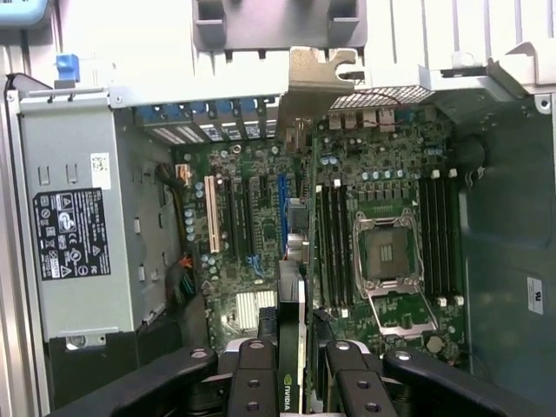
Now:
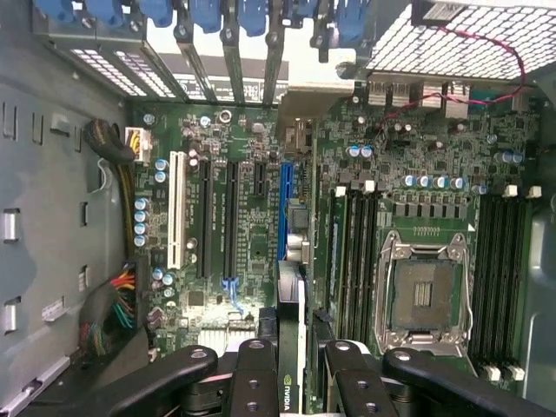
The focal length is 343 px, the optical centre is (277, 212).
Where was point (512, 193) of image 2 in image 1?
[436, 175]
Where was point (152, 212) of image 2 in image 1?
[196, 217]
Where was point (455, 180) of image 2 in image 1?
[397, 171]
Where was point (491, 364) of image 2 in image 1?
[440, 296]
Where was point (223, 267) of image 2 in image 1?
[247, 249]
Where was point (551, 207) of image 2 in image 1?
[466, 182]
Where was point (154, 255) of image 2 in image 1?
[200, 246]
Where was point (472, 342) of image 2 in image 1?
[426, 283]
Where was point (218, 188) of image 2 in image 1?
[237, 197]
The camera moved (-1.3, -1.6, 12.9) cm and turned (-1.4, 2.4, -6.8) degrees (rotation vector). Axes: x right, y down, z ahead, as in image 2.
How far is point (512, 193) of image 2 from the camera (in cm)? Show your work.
Match in image 1: (436, 175)
Lens distortion: small
With the camera's turn undone = (436, 175) rotated by (1.4, -2.4, 6.8) degrees = (423, 185)
Disparity in x = 423 - 512 = -89 px
Pixels from centre = 423 - 277 = 146 px
Depth = (focal length · move right - pixels from centre · move ahead) / disparity = (343 · (-1.3) - 146 · 12.9) / (-89) = (-445.9 - 1883.4) / (-89) = -2329.3 / (-89) = 26.2 cm
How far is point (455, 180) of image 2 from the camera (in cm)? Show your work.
Match in image 1: (397, 171)
Lens distortion: small
With the camera's turn undone = (397, 171) rotated by (1.4, -2.4, 6.8) degrees = (386, 177)
Disparity in x = 386 - 455 = -69 px
Pixels from centre = 386 - 277 = 109 px
Depth = (focal length · move right - pixels from centre · move ahead) / disparity = (343 · (-1.3) - 109 · 12.9) / (-69) = (-445.9 - 1406.1) / (-69) = -1852 / (-69) = 26.8 cm
